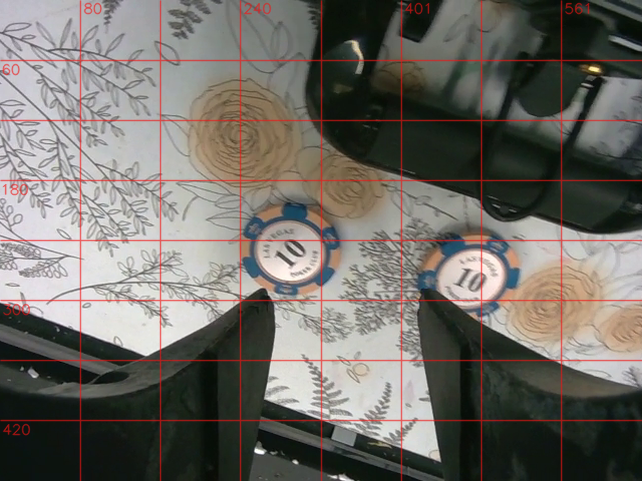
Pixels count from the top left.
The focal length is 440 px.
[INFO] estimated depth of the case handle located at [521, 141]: 13cm
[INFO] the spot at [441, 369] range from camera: 11cm
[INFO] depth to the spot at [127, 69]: 15cm
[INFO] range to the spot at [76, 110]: 16cm
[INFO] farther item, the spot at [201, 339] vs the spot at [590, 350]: The spot at [590, 350]
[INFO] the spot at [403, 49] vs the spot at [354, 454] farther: The spot at [354, 454]
